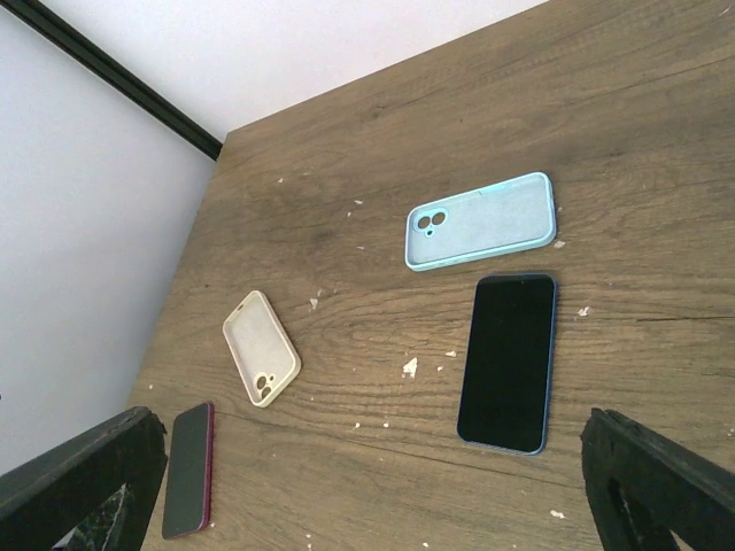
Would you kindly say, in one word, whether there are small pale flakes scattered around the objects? Yes
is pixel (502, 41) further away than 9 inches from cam Yes
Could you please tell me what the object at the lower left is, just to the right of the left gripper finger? It is a phone with a dark face and a reddish edge.
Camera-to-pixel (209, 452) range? Around 21.0 inches
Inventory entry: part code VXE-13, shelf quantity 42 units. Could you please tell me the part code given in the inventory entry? The part code in the entry is VXE-13.
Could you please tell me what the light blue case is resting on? The light blue case is resting on a brown wood-grain surface.
